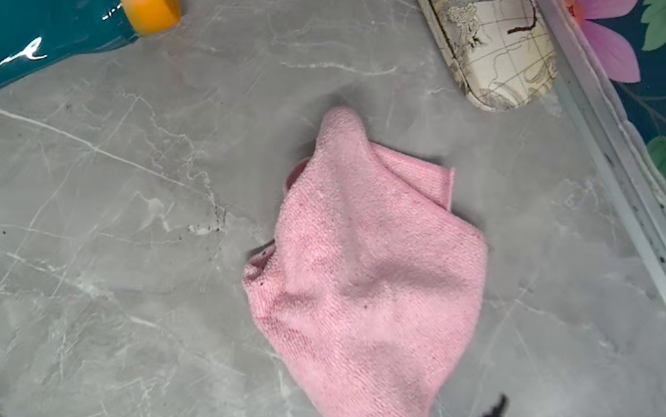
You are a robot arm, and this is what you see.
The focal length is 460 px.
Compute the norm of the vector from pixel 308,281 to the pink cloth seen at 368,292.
38 mm
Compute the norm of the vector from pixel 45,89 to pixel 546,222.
377 mm
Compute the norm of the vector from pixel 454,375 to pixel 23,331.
303 mm
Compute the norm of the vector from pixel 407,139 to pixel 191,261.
175 mm
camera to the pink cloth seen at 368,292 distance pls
306 mm
